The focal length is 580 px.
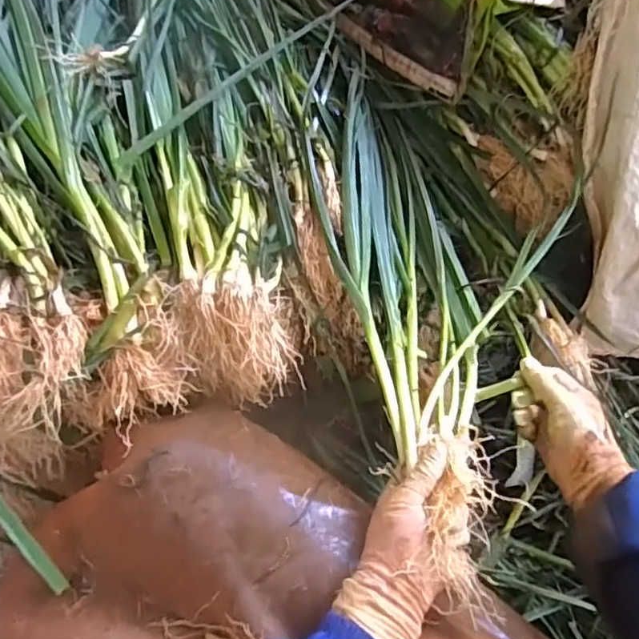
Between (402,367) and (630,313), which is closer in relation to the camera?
(402,367)

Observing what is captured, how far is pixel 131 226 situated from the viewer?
0.591m

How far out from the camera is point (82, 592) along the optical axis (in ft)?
1.728

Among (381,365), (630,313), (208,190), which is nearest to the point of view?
(381,365)

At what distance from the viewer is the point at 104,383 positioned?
0.531 m

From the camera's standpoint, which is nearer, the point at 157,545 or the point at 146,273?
the point at 157,545

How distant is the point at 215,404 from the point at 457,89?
1.515 feet

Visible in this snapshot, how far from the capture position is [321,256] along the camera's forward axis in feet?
1.935

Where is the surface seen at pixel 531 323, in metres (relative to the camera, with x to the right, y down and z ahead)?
(0.256, 0.005, 0.687)

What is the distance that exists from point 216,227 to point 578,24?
1.547 ft

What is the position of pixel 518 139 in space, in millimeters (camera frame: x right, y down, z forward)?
(241, -217, 680)

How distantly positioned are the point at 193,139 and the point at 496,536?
578 mm

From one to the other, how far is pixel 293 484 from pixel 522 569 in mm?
348

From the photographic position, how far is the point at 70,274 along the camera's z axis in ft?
1.810

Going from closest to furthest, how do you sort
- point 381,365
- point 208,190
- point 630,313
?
point 381,365
point 208,190
point 630,313

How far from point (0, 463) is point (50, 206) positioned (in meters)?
0.248

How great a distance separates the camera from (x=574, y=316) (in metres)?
0.710

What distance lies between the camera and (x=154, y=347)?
0.536 m

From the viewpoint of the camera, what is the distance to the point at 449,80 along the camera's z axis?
69.1 cm

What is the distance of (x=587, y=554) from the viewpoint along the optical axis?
1.481 ft

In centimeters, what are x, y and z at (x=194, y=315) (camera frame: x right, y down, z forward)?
(-11.4, -0.4, 54.7)

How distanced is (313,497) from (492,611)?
171mm

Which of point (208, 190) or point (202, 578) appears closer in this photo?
point (202, 578)
